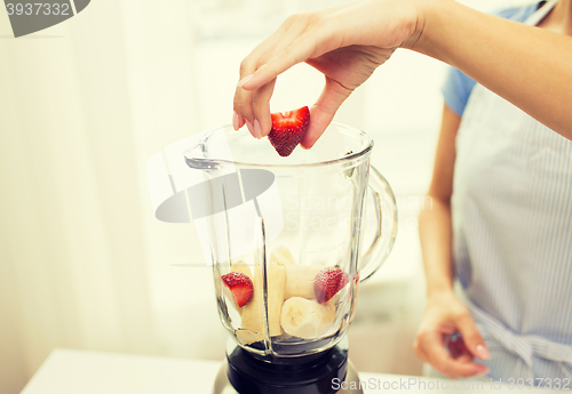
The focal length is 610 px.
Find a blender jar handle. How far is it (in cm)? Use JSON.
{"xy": [382, 225], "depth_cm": 54.6}
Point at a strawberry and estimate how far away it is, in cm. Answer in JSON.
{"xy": [288, 129], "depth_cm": 50.8}
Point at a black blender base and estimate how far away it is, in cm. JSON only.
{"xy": [230, 390], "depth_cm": 54.6}
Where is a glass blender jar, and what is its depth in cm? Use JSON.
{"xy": [290, 251], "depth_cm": 55.6}
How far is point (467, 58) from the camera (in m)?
0.509
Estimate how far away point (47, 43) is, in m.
0.809
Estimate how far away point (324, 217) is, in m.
0.535
